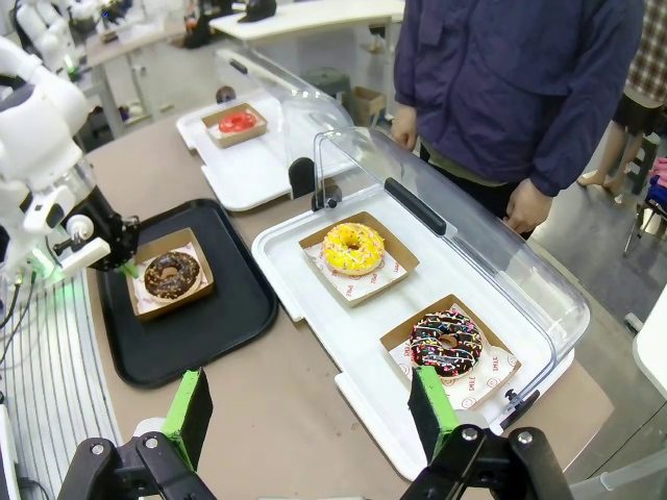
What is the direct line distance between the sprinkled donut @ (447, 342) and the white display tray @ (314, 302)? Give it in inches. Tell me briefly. About 7.9 in.
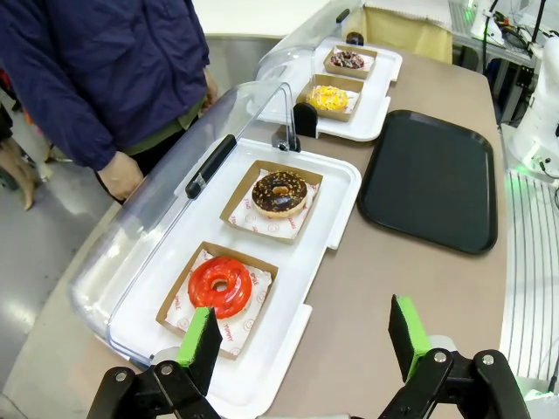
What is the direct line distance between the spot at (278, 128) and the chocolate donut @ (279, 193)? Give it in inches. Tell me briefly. About 8.2 in.
